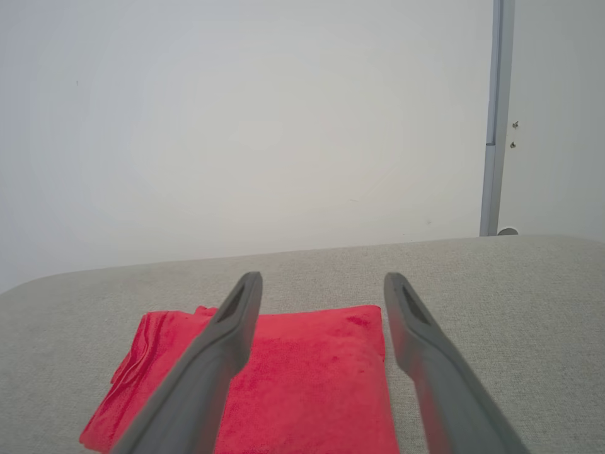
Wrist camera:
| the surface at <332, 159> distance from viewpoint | 62 centimeters |
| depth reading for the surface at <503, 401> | 21 centimeters |
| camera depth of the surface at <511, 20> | 50 centimeters |
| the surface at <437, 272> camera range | 37 centimeters |
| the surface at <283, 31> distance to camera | 56 centimeters |
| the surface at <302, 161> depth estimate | 64 centimeters |
